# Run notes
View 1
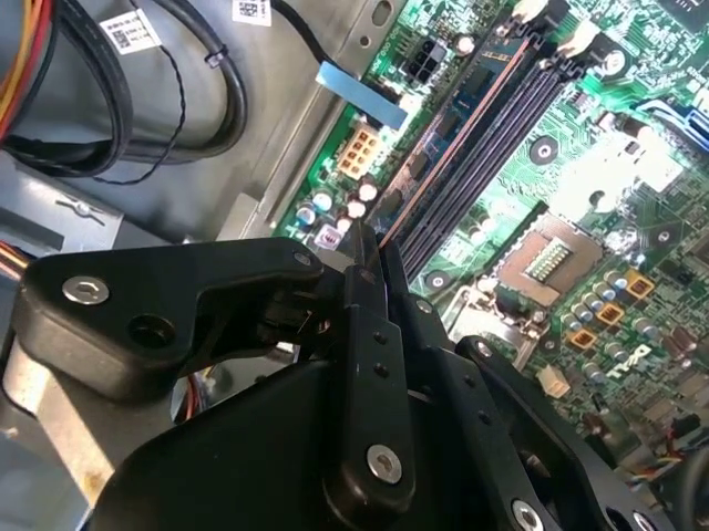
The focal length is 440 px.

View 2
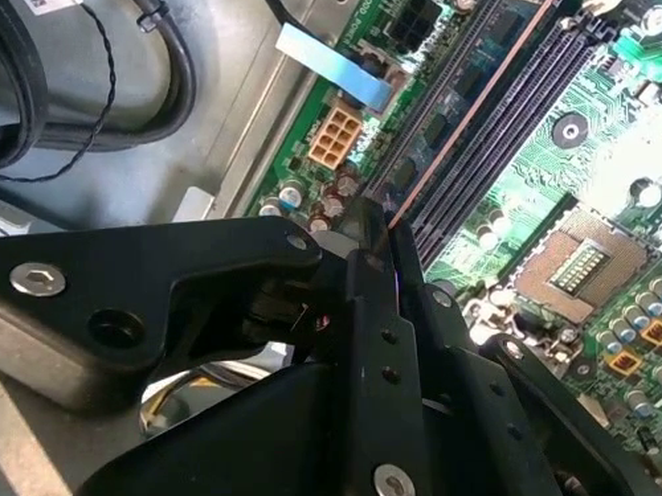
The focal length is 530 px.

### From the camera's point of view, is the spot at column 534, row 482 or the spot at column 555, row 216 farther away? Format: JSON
{"result": "spot at column 555, row 216"}

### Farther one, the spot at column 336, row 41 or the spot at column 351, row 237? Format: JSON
{"result": "spot at column 336, row 41"}

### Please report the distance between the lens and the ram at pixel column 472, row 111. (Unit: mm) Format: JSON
{"result_mm": 163}

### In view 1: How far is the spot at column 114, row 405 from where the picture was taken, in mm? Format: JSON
{"result_mm": 65}

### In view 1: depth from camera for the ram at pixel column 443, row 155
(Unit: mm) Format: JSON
{"result_mm": 170}

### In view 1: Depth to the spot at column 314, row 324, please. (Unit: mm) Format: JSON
{"result_mm": 111}

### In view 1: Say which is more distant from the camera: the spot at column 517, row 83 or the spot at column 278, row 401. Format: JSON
{"result": "spot at column 517, row 83"}

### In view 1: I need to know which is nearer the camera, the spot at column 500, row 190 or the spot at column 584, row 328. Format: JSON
{"result": "spot at column 500, row 190"}

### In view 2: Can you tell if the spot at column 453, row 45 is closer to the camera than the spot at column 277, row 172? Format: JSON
{"result": true}

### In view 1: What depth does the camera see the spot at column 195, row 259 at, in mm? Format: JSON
{"result_mm": 89}

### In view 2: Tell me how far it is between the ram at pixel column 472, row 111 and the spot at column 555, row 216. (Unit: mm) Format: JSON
{"result_mm": 52}

